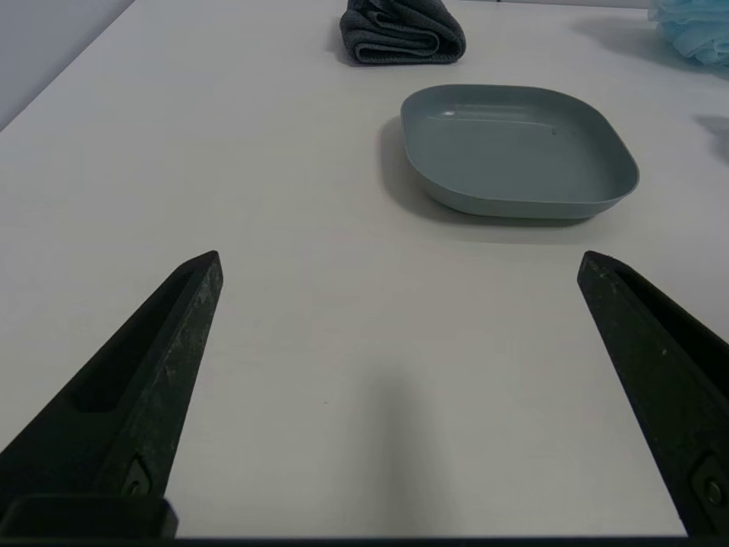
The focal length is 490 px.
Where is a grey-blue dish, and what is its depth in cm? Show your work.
Pixel: (516, 153)
Opposite edges: (406, 148), (630, 155)
Apparent span = √((630 − 406)² + (155 − 148)²) = 224 px
Actual span ≈ 13.1 cm
Distance = focal length × actual span / apparent span = 490 × 13.1 / 224 = 28.7 cm
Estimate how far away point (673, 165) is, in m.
0.32
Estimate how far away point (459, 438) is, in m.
0.18
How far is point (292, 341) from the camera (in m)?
0.21
